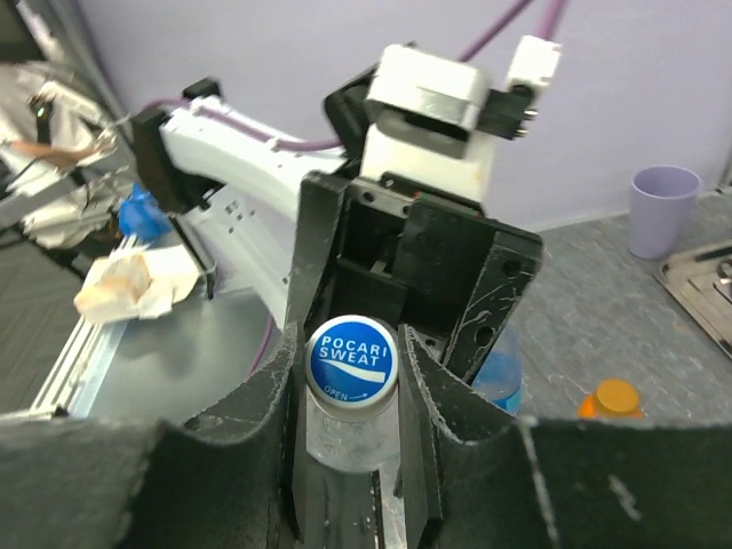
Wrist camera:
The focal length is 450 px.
Operator: i wonder if the lilac cup is wider than 4.2 cm
Robot: yes
Operator: Given the lilac cup and the cap seen at x=351, y=357, return the one farther from the camera.
Robot: the lilac cup
Operator: What depth does the camera see the small orange bottle at?
Robot: 43.8 cm
Operator: Let me know the length of the lilac cup.
Robot: 14.0 cm
